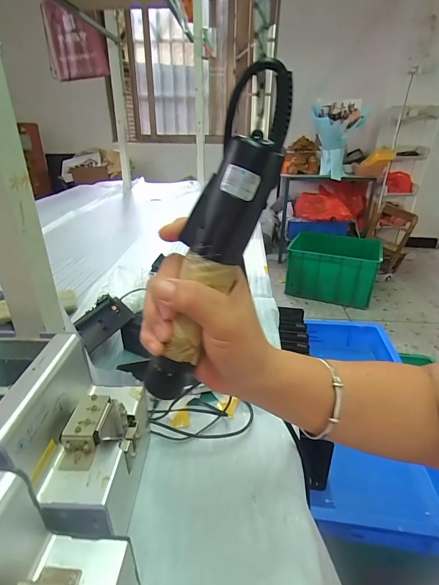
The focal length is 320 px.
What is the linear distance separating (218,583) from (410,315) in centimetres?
213.4

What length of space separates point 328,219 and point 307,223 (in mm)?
160

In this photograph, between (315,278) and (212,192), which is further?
(315,278)

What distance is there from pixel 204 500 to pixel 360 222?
8.170 ft

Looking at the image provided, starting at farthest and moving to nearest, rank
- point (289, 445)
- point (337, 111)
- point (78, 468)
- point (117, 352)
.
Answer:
point (337, 111)
point (117, 352)
point (289, 445)
point (78, 468)

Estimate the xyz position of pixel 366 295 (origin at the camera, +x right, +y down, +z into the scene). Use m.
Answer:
(0.967, 0.017, 2.129)

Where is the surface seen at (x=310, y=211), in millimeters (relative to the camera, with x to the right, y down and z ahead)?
(705, -626, 2508)

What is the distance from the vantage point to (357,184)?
2.501m

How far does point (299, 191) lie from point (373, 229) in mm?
658

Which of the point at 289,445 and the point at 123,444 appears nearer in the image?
the point at 123,444

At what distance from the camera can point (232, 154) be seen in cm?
19.8

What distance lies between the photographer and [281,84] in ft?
0.636

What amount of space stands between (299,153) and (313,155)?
0.372 feet

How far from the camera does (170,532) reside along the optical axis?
0.285 m

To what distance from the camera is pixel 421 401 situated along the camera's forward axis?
292 mm

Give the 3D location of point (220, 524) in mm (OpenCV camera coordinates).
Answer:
(1, 211, 294)

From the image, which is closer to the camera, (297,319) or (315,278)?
(297,319)

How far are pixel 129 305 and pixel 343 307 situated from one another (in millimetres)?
1734

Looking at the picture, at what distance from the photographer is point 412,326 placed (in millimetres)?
1912

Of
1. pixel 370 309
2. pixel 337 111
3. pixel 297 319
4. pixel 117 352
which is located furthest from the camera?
pixel 337 111

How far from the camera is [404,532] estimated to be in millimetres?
428

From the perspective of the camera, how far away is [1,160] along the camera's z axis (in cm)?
30.6

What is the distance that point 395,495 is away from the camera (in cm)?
51.5
